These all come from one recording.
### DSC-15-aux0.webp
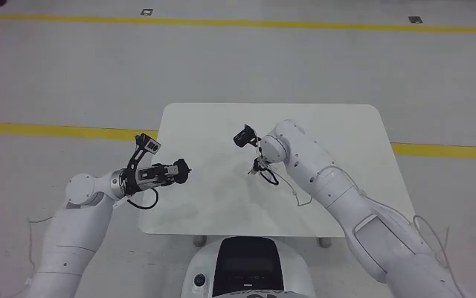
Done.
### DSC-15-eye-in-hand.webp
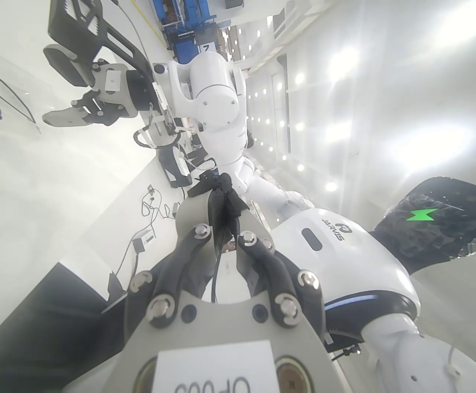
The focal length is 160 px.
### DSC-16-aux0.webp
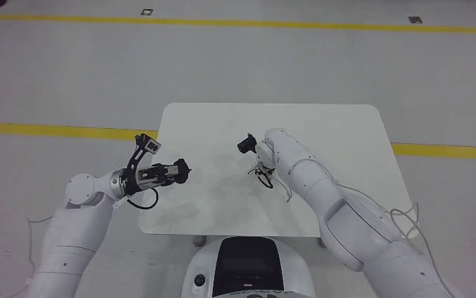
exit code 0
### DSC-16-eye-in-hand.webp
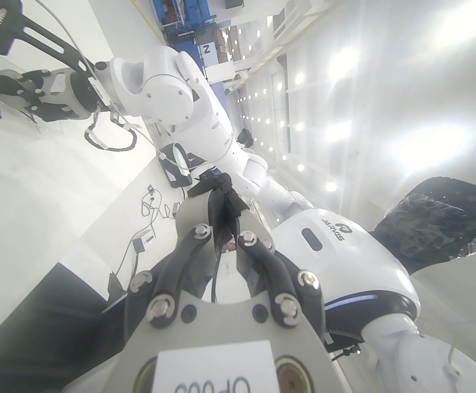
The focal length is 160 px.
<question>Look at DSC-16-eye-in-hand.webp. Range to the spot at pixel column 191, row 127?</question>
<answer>approx. 30 cm</answer>
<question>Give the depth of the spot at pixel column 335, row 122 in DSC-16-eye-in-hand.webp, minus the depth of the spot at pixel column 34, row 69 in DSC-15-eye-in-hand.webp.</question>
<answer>364 cm</answer>
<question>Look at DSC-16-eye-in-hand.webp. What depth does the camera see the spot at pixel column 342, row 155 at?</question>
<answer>approx. 393 cm</answer>
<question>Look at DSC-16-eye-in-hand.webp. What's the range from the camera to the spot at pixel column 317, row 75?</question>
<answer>approx. 419 cm</answer>
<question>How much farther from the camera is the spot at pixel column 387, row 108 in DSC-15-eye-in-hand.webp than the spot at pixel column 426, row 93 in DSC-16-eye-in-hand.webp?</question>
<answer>47 cm</answer>
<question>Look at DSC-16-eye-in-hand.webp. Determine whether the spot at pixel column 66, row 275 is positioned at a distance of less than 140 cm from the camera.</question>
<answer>yep</answer>
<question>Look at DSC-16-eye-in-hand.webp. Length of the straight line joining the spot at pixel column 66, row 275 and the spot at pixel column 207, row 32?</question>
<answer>approx. 621 cm</answer>
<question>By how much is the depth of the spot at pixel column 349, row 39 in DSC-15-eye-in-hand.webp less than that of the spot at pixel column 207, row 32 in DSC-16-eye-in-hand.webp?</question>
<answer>123 cm</answer>
